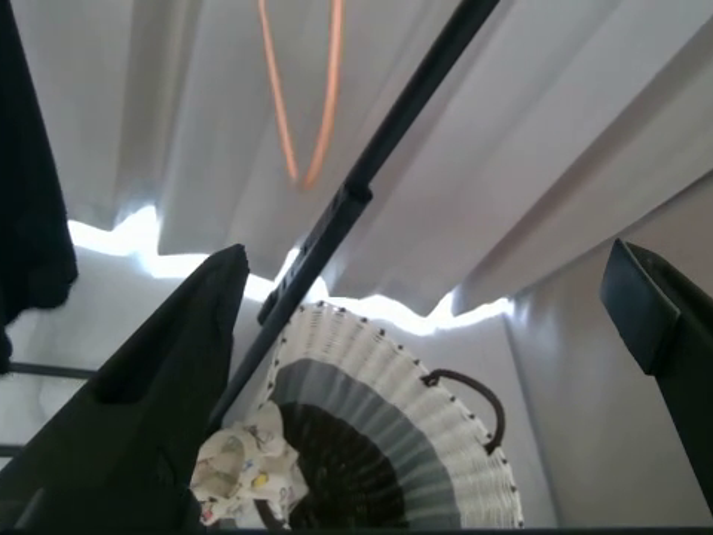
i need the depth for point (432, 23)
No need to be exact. Maybe 0.69 metres.
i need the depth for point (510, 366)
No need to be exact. Maybe 1.40 metres.
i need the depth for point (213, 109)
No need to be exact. Maybe 0.81 metres.
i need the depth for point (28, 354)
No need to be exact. Maybe 0.89 metres.
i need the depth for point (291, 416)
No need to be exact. Maybe 0.89 metres.
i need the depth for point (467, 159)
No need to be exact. Maybe 0.88 metres.
